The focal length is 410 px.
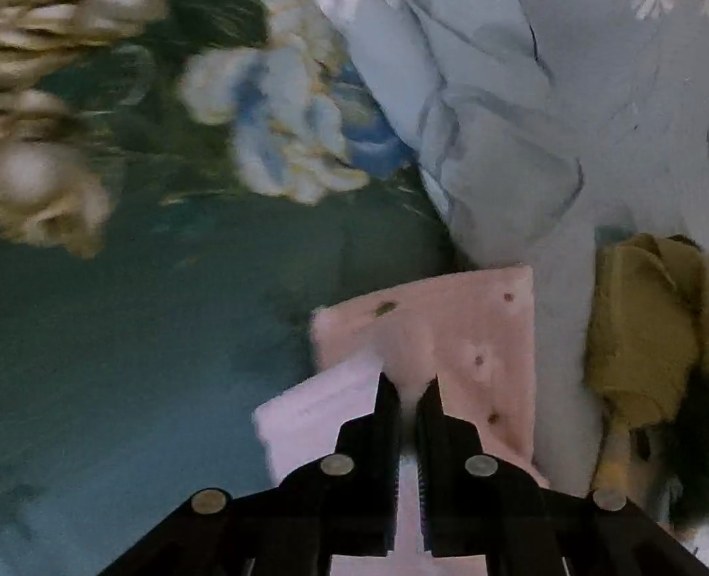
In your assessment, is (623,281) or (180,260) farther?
(623,281)

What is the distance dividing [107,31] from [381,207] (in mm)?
240

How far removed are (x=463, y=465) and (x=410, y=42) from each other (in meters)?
0.287

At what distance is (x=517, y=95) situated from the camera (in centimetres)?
25.4

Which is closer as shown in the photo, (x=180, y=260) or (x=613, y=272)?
(x=180, y=260)

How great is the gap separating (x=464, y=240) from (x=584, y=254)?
4.22 inches

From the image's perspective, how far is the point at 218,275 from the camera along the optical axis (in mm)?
235

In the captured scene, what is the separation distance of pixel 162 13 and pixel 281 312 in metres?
0.227

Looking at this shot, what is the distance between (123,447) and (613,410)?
393 mm

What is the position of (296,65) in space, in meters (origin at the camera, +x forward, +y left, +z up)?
(0.276, 0.047, 0.165)

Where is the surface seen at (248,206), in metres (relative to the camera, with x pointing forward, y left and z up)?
(0.249, 0.067, 0.050)

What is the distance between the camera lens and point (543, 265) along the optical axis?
28.2cm

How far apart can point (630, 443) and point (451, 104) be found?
0.352 m

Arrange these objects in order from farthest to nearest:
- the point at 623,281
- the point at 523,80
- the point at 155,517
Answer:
the point at 623,281 → the point at 523,80 → the point at 155,517

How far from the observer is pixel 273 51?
0.266 m

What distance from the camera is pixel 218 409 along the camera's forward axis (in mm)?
222

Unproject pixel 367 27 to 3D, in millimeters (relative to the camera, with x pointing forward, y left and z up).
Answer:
(268, -5, 197)

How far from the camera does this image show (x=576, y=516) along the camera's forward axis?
63 millimetres

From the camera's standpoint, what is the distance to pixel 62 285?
7.42 inches

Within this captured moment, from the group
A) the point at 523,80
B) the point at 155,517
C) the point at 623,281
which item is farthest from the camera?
the point at 623,281

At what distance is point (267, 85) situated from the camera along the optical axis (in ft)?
0.864

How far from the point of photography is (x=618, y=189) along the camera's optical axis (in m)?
0.457
